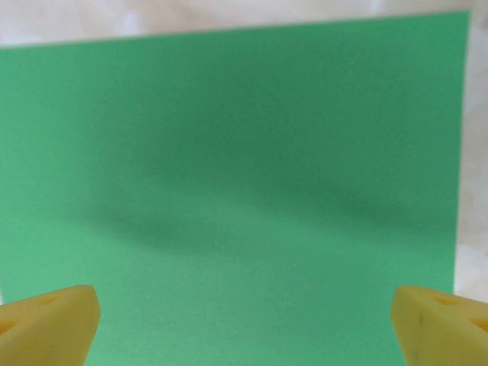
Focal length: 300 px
Q: How far back from the lens is the green sheet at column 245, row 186?
A: It's roughly 11.5 cm from the lens.
Q: Give me the in-plane correction for aiming the gripper at the green sheet.
A: Roughly 0.0 cm to the left and 2.2 cm up.
